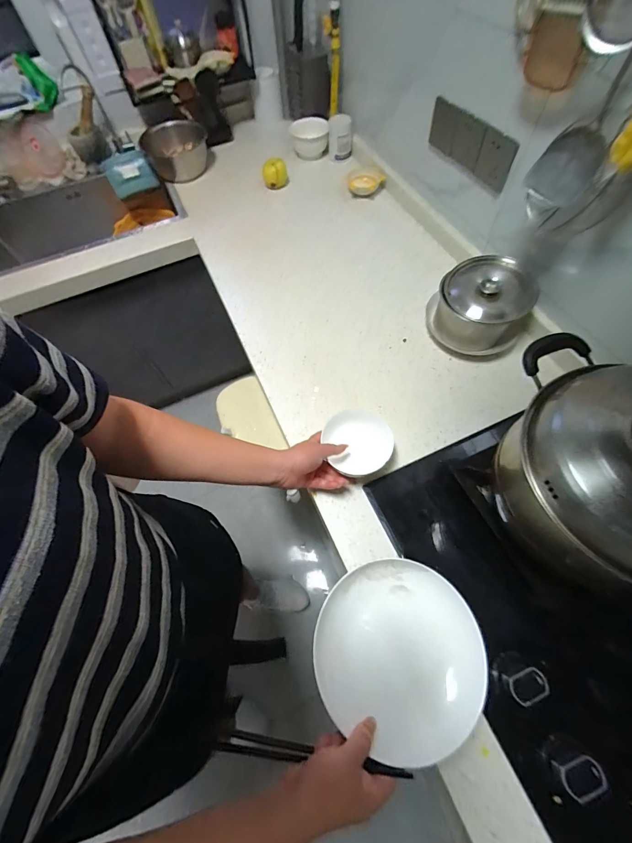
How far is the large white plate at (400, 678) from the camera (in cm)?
43.5
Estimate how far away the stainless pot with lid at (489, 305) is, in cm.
72.5
